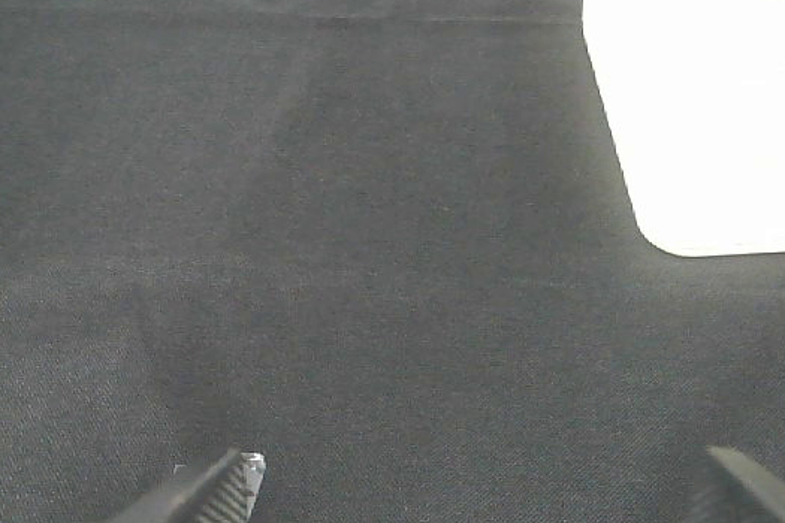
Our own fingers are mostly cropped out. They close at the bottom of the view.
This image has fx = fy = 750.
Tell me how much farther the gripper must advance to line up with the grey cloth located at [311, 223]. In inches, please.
Approximately 15.5 in

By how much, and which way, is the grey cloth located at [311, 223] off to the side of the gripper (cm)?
Left by 9.7 cm

